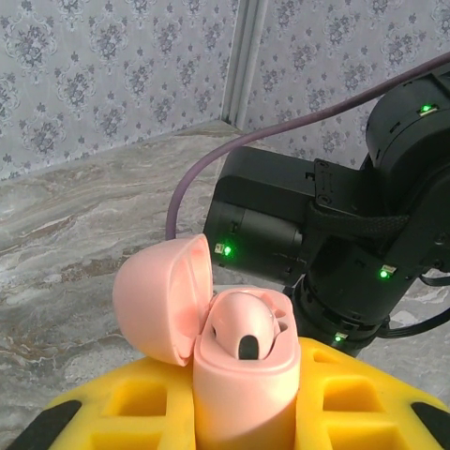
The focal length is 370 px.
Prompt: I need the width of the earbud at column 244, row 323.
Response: about 1.2 centimetres

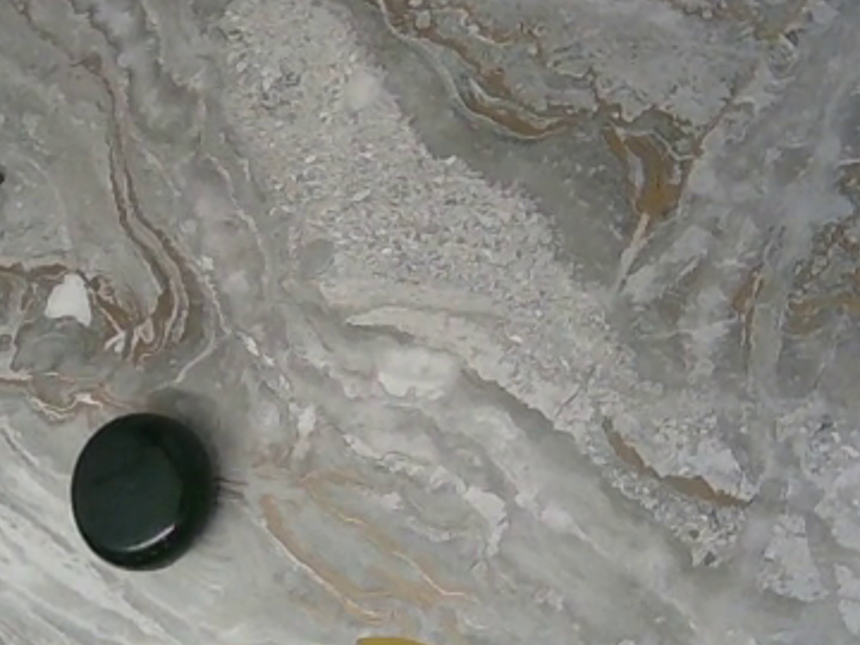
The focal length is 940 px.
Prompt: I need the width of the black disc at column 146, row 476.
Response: about 4.6 centimetres

